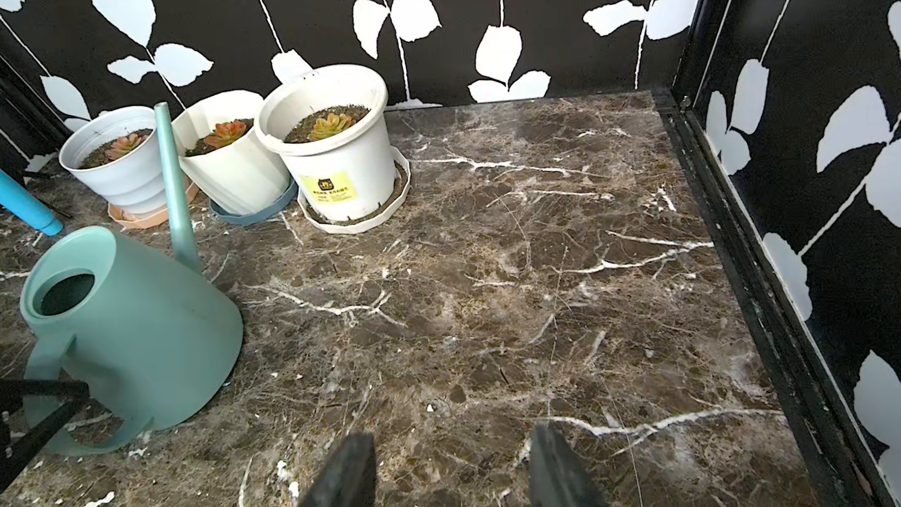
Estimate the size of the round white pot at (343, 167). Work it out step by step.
Physical span ≈ 19.8 cm
Opposite edges: (316, 70), (334, 220)
Apparent span = √((334 - 316)² + (220 - 70)²) = 151 px
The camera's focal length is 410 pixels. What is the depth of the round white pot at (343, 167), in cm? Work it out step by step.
Depth = focal length · physical span / apparent span = 410 · 19.8 / 151 = 53.8 cm
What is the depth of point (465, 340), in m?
0.447
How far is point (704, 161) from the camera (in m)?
0.590
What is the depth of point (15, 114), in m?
0.790
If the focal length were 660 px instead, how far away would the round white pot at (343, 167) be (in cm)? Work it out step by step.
Depth = focal length · physical span / apparent span = 660 · 19.8 / 151 = 86.5 cm
